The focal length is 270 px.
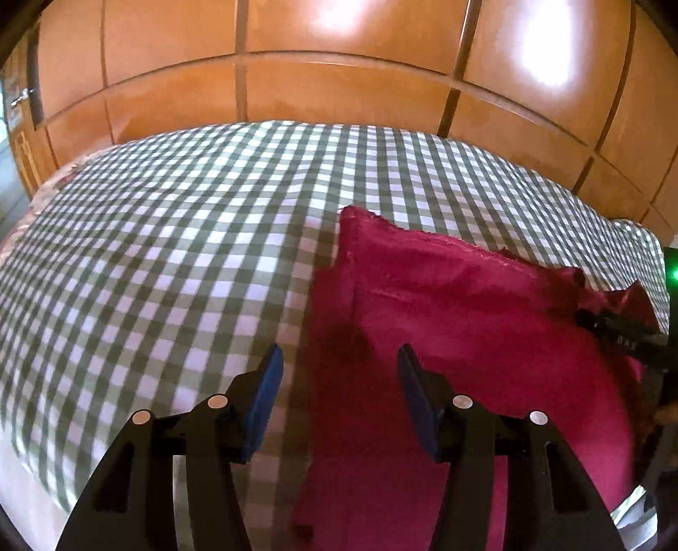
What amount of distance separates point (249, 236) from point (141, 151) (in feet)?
1.130

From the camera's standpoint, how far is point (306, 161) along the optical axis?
0.328m

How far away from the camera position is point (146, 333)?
0.507ft

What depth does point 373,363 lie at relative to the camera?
0.458ft

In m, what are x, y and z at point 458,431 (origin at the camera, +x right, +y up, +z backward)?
(0.035, -0.046, -0.065)

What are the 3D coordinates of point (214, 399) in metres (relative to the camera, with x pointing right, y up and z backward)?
(-0.040, -0.039, -0.073)

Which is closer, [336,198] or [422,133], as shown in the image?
[336,198]

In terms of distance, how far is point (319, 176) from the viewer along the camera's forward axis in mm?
304

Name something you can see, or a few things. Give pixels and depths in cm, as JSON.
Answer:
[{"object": "wooden wardrobe", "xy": [340, 79], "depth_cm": 38.2}, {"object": "checked bed", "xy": [165, 236], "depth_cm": 21.9}]

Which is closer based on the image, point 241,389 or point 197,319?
point 241,389

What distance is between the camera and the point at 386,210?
274 millimetres

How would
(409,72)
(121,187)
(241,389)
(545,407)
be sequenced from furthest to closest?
(409,72) > (121,187) > (545,407) > (241,389)

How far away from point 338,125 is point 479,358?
1.389 feet

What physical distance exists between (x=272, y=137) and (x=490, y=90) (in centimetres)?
39.6

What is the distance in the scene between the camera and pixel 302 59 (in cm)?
35.4

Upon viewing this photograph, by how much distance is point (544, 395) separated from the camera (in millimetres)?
123

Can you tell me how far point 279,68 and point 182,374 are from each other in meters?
0.485

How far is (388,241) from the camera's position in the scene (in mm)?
181
